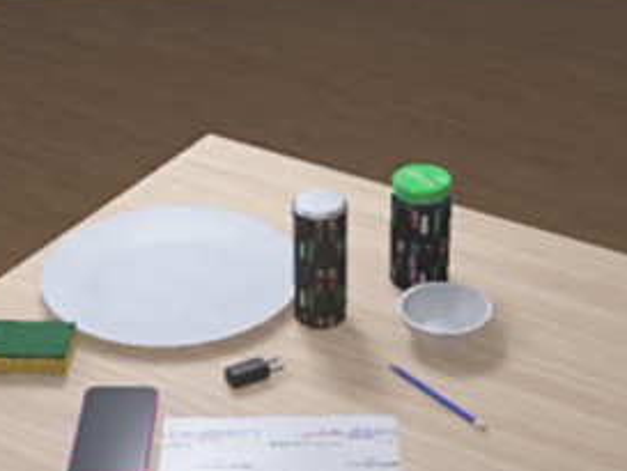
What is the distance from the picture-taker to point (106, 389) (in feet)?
4.745

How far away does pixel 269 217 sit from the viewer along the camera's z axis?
5.683ft

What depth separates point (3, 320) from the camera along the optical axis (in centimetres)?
151.6

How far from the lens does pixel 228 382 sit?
1.459 m

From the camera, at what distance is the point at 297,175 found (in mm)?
1813

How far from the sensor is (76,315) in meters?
1.543

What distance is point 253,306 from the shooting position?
155.9 cm

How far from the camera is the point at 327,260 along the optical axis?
4.907 ft

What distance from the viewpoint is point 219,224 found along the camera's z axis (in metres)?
1.697
